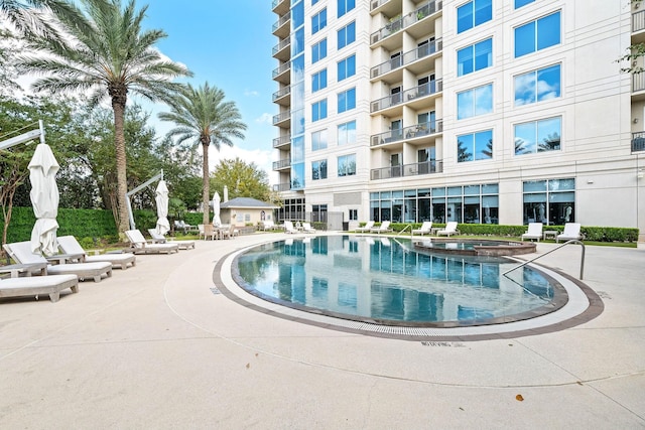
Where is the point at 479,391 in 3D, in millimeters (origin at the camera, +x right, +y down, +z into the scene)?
(1358, 1529, 2617)

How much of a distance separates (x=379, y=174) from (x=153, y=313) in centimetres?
2309

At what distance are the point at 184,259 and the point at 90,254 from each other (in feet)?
11.9

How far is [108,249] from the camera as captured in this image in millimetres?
14172

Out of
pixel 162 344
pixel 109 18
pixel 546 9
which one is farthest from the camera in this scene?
pixel 546 9

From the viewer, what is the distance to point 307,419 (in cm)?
228

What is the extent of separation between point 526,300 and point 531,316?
154 cm

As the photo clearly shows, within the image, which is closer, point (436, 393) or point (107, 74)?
point (436, 393)

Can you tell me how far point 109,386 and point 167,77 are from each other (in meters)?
18.2

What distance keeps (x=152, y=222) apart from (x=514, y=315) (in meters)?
25.1

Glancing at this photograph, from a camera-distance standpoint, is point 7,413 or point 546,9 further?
point 546,9

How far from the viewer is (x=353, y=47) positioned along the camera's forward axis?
26578 millimetres

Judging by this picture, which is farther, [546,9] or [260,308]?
[546,9]

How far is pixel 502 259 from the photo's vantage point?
1102 cm

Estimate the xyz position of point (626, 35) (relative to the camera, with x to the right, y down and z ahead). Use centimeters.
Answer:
(1495, -882, 1485)

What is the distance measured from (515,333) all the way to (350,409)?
9.09 ft

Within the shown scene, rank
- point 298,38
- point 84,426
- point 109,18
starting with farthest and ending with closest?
1. point 298,38
2. point 109,18
3. point 84,426

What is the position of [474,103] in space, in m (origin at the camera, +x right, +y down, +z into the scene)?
(10.31, -7.61, 20.53)

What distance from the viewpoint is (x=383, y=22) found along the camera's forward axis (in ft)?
85.2

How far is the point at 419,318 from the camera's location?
5.02m

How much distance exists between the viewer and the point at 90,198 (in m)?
23.2

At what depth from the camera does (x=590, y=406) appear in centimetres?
239

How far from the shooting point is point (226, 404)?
2.48 m
